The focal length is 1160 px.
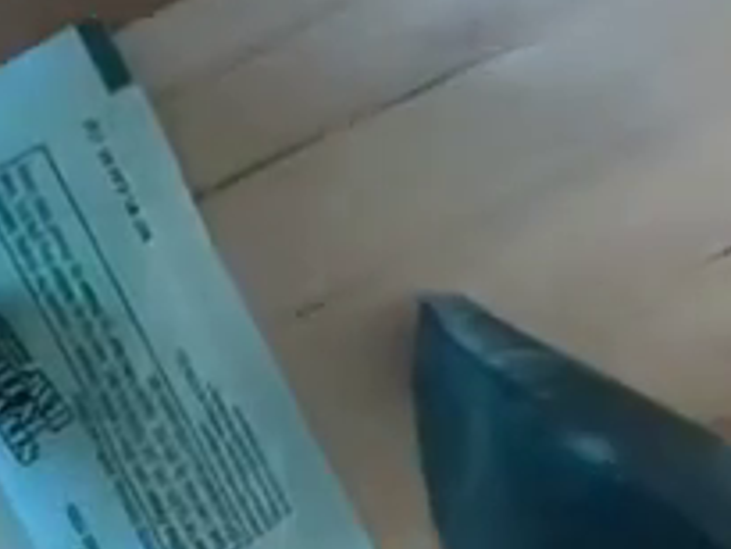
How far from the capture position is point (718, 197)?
94 millimetres

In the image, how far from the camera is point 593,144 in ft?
0.30

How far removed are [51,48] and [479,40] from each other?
3.2cm

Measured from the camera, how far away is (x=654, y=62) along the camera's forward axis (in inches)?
3.60

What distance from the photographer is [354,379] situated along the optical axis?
9.4cm

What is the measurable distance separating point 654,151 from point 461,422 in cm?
2.6

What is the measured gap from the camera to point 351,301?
9.2 cm

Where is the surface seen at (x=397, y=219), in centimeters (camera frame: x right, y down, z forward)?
(0.2, -0.4, 9.1)

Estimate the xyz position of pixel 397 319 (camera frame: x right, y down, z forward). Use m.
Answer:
(0.002, 0.003, 0.093)

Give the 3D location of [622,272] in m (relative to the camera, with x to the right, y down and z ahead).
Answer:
(0.019, 0.000, 0.094)

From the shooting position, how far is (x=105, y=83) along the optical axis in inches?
3.35

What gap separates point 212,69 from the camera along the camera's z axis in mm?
86

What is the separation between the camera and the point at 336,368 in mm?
93

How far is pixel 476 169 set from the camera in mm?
91
